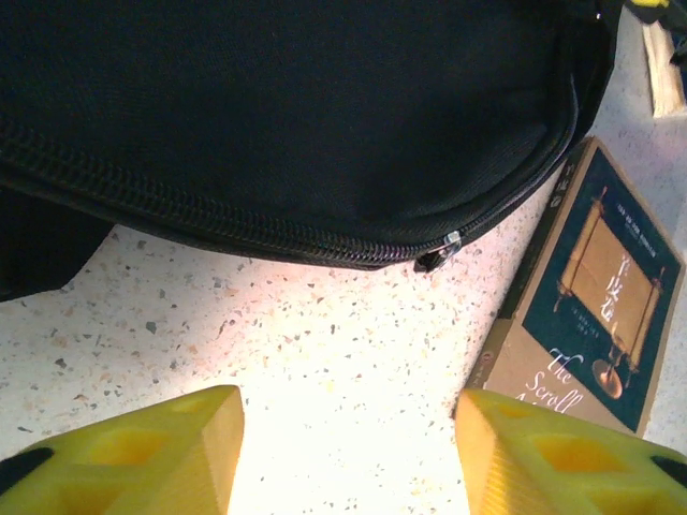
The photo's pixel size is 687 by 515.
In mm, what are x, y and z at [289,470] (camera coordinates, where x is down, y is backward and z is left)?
(87, -168, 22)

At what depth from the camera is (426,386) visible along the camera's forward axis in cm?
20.7

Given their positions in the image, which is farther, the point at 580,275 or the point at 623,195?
the point at 623,195

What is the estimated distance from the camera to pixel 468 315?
22.6 cm

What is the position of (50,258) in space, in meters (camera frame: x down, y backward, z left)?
(0.000, -0.127, 0.090)

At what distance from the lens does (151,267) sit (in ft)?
0.47

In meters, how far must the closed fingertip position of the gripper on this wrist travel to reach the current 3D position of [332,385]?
0.09

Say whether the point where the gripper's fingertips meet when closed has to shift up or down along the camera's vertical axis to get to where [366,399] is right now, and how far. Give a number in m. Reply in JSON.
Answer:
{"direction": "down", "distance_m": 0.030}

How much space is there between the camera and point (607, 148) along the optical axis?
279mm

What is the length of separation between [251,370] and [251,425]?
0.02 m

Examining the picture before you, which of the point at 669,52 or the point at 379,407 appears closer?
the point at 379,407

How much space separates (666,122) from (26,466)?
0.47 metres

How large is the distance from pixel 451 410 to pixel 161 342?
5.80 inches

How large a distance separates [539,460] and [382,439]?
142 mm

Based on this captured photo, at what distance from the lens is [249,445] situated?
161 millimetres

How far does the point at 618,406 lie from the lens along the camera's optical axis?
0.27 meters

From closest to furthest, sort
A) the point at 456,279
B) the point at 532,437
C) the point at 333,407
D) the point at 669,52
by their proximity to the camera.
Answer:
the point at 532,437, the point at 333,407, the point at 456,279, the point at 669,52

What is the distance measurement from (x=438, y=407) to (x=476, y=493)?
0.14 meters

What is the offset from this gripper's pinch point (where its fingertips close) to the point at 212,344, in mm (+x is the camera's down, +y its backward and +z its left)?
(-2, -61, 50)

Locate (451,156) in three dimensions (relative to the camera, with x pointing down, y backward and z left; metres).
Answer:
(-0.040, -0.165, -0.043)

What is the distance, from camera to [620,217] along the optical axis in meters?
0.28

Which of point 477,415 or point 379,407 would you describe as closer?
point 477,415

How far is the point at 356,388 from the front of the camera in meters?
0.19

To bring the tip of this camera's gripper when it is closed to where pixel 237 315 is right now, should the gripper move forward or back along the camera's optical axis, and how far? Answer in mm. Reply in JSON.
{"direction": "forward", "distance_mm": 67}

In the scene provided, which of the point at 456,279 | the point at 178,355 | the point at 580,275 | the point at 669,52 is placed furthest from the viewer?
the point at 669,52

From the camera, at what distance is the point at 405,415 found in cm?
20.0

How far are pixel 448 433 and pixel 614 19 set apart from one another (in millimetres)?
231
